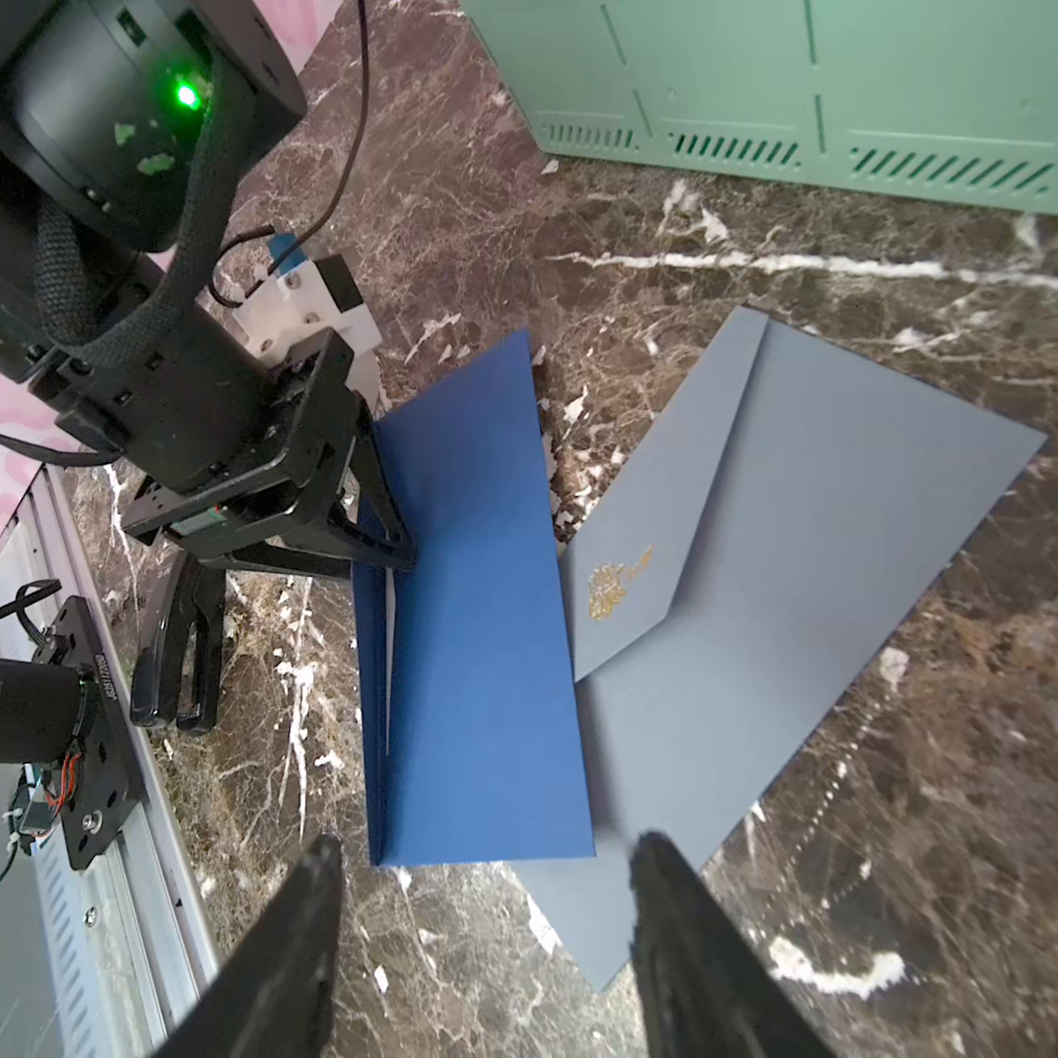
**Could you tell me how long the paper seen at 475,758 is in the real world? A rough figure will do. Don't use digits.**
Two hundred nineteen millimetres.

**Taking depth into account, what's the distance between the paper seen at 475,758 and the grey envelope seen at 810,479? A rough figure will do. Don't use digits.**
One hundred sixty-four millimetres.

